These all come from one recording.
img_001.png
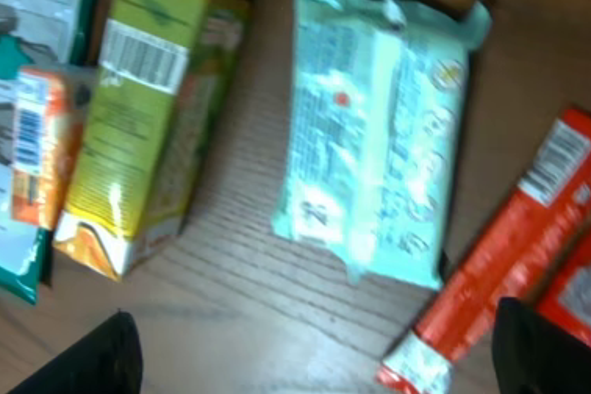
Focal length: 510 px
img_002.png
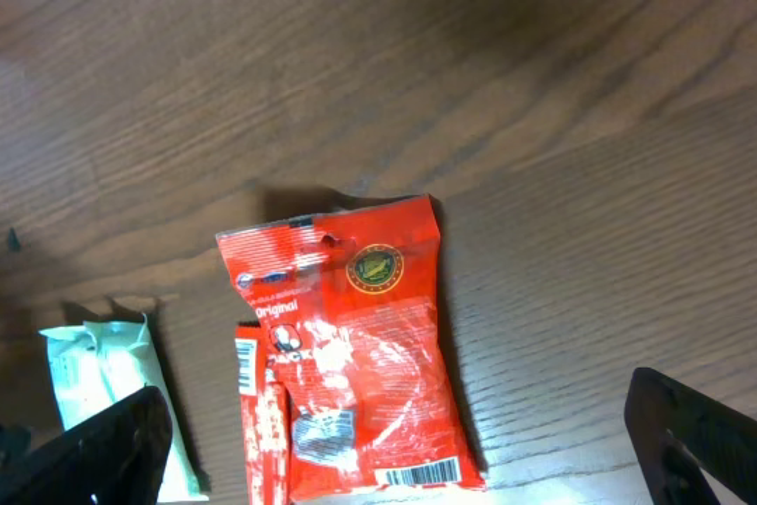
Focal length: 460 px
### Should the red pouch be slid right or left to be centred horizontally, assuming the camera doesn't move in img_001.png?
left

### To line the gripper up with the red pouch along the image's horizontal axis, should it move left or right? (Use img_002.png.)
left

